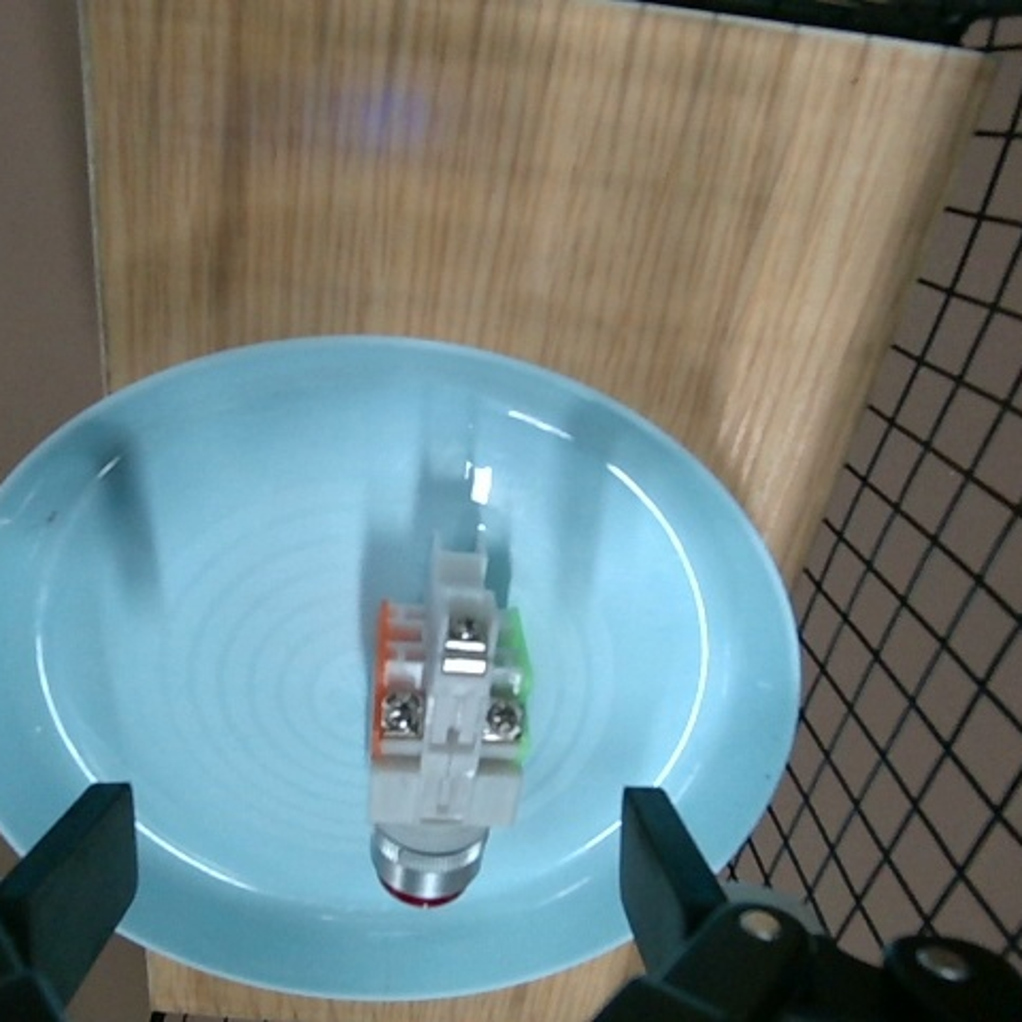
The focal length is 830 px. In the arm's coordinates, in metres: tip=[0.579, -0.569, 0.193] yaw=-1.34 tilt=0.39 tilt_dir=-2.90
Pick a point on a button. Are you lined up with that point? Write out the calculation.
Button: pixel (439, 735)
Spot straight below the gripper: (379, 824)
Error right in the picture ≈ 0.013 m
Error up in the picture ≈ 0.024 m
Picture right, in the arm's axes = (cos(yaw), sin(yaw)) = (cos(-1.34), sin(-1.34)) = (0.229, -0.973)
Picture up, in the arm's axes = (-sin(yaw), cos(yaw)) = (0.973, 0.229)
Move = error right * picture right + error up * picture up = 0.013 * (0.229, -0.973) + 0.024 * (0.973, 0.229) = (0.026, -0.007) m
Goal = tip + move = (0.579, -0.569) + (0.026, -0.007) = (0.605, -0.576) m
Length of the move = sqrt(0.026^2 + (-0.007)^2) = 0.027 m
Lined up (within 0.02 m)? 0.027 >= 0.02, so no
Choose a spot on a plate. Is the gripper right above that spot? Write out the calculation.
Plate: pixel (169, 639)
Spot straight below the gripper: (379, 824)
Error right in the picture ≈ -0.049 m
Error up in the picture ≈ 0.019 m
Picture right, in the arm's axes = (cos(yaw), sin(yaw)) = (cos(-1.34), sin(-1.34)) = (0.229, -0.973)
Picture up, in the arm's axes = (-sin(yaw), cos(yaw)) = (0.973, 0.229)
Move = error right * picture right + error up * picture up = -0.049 * (0.229, -0.973) + 0.019 * (0.973, 0.229) = (0.007, 0.052) m
Goal = tip + move = (0.579, -0.569) + (0.007, 0.052) = (0.586, -0.517) m
Length of the move = sqrt(0.007^2 + 0.052^2) = 0.052 m
Lined up (within 0.02 m)? 0.052 >= 0.02, so no
